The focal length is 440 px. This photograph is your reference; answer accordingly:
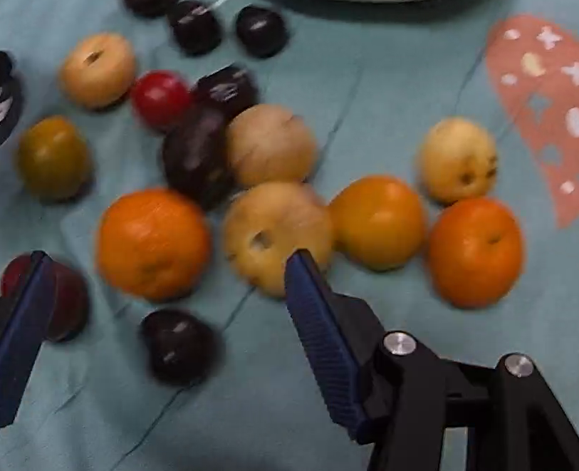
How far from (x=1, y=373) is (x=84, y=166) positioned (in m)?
0.150

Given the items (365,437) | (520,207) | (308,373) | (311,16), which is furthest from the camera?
(311,16)

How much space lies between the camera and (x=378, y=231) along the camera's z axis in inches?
6.65

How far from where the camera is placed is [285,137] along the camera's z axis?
183 millimetres

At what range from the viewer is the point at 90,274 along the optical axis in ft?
0.625

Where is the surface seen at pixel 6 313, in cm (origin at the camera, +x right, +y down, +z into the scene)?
(-6.0, 2.0, 8.1)

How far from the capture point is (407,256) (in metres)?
0.174

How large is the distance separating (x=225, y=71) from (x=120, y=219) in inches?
3.78

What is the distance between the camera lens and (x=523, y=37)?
0.230 metres

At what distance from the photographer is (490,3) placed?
0.241m

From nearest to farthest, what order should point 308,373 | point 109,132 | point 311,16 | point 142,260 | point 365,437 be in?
point 365,437
point 142,260
point 308,373
point 109,132
point 311,16

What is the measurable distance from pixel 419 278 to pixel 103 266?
13.4 centimetres

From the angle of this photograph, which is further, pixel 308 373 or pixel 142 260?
pixel 308 373

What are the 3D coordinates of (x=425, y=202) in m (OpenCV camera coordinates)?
(0.065, -0.013, 0.201)

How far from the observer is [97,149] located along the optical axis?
21.6cm

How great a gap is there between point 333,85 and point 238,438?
0.580 ft

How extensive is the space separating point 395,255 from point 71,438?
0.156 m

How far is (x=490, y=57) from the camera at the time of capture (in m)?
0.226

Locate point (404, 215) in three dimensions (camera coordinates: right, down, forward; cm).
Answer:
(4.5, -0.6, 16.7)

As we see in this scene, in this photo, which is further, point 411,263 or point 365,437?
point 411,263

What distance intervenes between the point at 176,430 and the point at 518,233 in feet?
0.525

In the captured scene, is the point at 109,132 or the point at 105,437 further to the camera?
the point at 109,132

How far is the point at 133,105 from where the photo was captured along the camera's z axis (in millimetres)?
209
